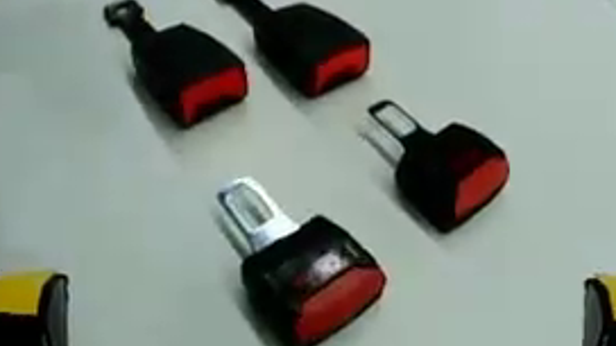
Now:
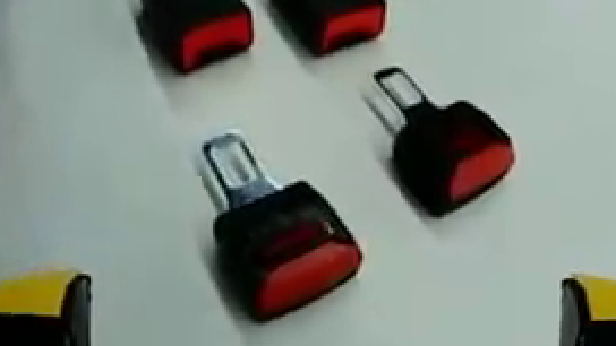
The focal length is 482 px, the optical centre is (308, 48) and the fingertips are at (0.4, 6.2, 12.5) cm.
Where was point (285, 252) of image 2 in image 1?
[314, 283]
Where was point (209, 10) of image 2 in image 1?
[202, 65]
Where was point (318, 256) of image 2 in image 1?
[345, 283]
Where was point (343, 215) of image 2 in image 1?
[362, 242]
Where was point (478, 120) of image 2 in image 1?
[472, 140]
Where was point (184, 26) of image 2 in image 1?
[180, 83]
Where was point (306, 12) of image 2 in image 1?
[295, 57]
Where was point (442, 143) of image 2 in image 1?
[441, 165]
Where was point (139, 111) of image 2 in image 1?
[146, 168]
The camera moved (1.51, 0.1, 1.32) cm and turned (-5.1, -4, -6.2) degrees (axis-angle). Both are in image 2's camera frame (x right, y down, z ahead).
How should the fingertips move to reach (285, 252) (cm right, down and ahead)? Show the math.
Same point in image 1: (314, 283)
Lens distortion: large, but it has little effect on this depth
Corrected for the turn = (314, 283) rotated by (5.1, 4, 6.2) degrees = (325, 233)
Disparity in x = 325 - 285 = 40 px
Pixels from centre = 325 - 308 = 17 px
Depth = (focal length * move right - pixels from centre * move ahead) / disparity = (482 * 1.51 - 17 * 1.32) / 40 = (727.82 - 22.44) / 40 = 705.38 / 40 = 17.6 cm
Right of the camera ~ -0.9 cm
Down from the camera ~ 8.0 cm
From the fingertips = (right, down, depth) - fingertips = (-0.9, 8.0, 17.6) - (0.4, 6.2, 12.5) = (-1.3, 1.8, 5.1) cm
Between the fingers? no
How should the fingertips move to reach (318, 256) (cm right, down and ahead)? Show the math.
Same point in image 1: (345, 283)
Lens distortion: large, but it has little effect on this depth
Corrected for the turn = (345, 283) rotated by (5.1, 4, 6.2) degrees = (354, 238)
Disparity in x = 354 - 318 = 36 px
Pixels from centre = 354 - 308 = 46 px
Depth = (focal length * move right - pixels from centre * move ahead) / disparity = (482 * 1.51 - 46 * 1.32) / 36 = (727.82 - 60.72) / 36 = 667.1 / 36 = 18.5 cm
Right of the camera ~ 0.4 cm
Down from the camera ~ 8.5 cm
From the fingertips = (right, down, depth) - fingertips = (0.4, 8.5, 18.5) - (0.4, 6.2, 12.5) = (0.0, 2.3, 6.0) cm
Between the fingers? no
